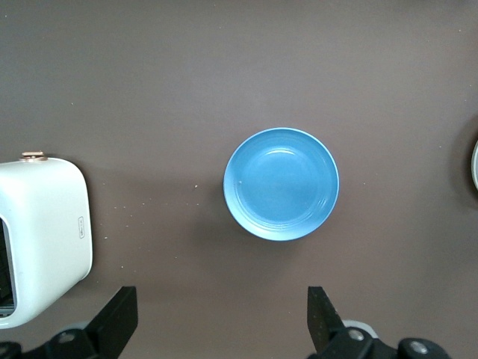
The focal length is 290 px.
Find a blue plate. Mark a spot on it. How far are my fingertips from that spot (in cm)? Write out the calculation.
Where the fingertips would meet: at (223, 292), depth ≈ 16.4 cm
Blue plate: at (281, 176), depth ≈ 51.3 cm
Forward = object depth − fingertip depth = 51.3 − 16.4 = 34.9 cm
Right of the fingertips ≈ 8.1 cm
Down from the fingertips ≈ -7.4 cm
Distance = √(forward² + right² + down²) = √(34.9² + 8.1² + (-7.4)²) = 36.6 cm
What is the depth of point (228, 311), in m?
0.565
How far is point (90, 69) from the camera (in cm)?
49.3
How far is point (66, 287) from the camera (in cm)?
46.5
